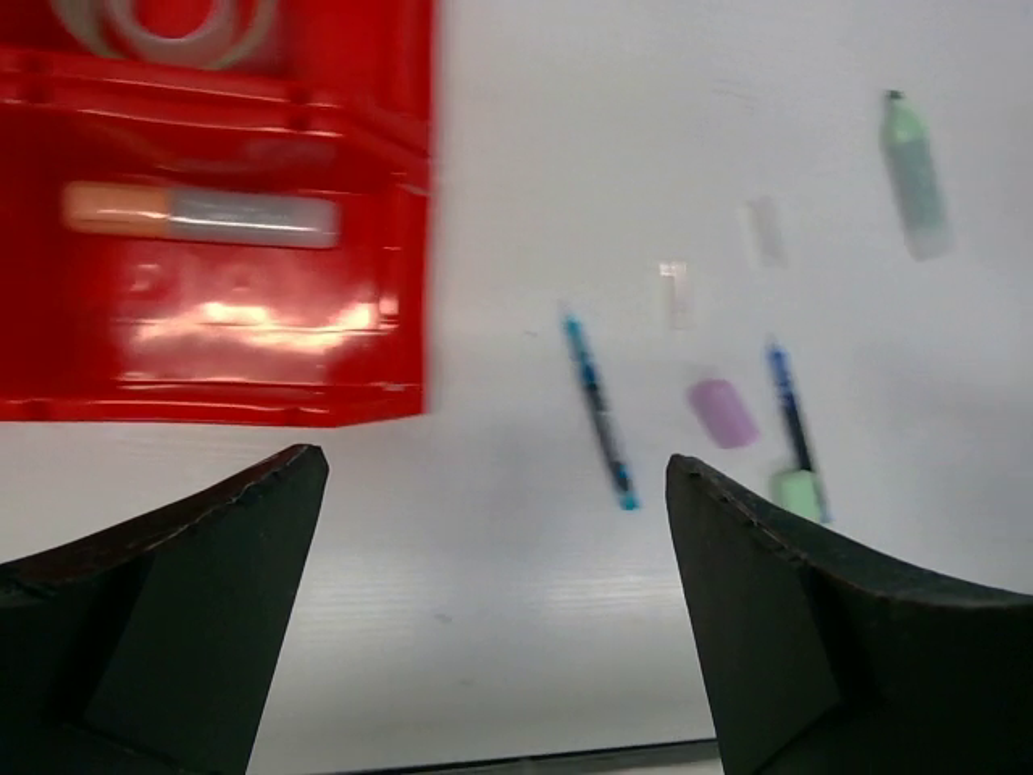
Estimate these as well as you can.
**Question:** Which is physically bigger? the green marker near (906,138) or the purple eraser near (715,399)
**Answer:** The green marker.

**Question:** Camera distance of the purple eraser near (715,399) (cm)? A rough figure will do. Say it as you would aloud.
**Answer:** Thirty-seven centimetres.

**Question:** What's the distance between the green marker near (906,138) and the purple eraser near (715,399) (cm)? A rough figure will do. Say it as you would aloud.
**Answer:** Twenty centimetres.

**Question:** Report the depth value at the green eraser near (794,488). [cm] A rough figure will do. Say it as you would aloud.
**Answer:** Thirty-seven centimetres.

